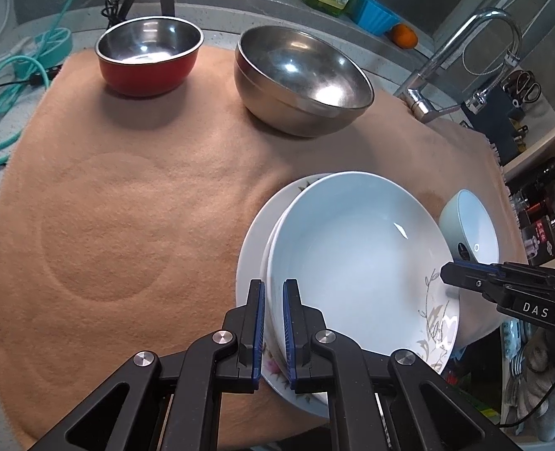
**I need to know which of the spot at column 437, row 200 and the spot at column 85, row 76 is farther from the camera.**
The spot at column 437, row 200

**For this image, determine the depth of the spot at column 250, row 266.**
15.5 cm

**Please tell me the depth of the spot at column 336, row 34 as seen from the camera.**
40.7 cm

